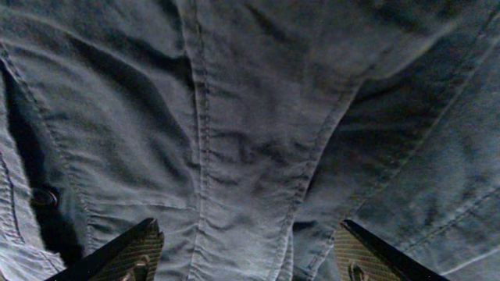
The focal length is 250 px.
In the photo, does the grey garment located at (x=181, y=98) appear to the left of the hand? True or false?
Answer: true
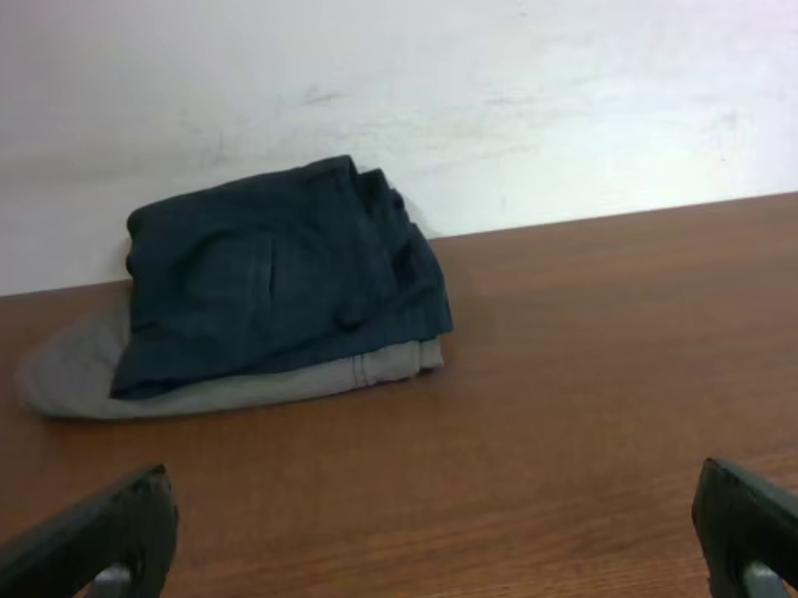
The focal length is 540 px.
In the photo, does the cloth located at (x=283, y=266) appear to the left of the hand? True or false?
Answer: true
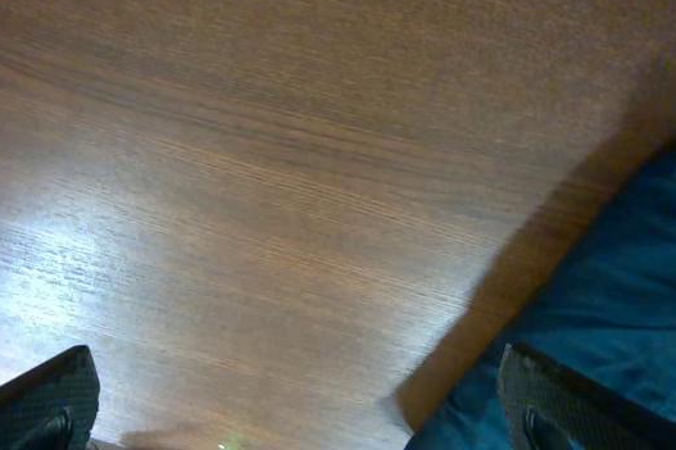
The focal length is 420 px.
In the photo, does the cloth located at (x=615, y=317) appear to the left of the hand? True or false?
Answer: false
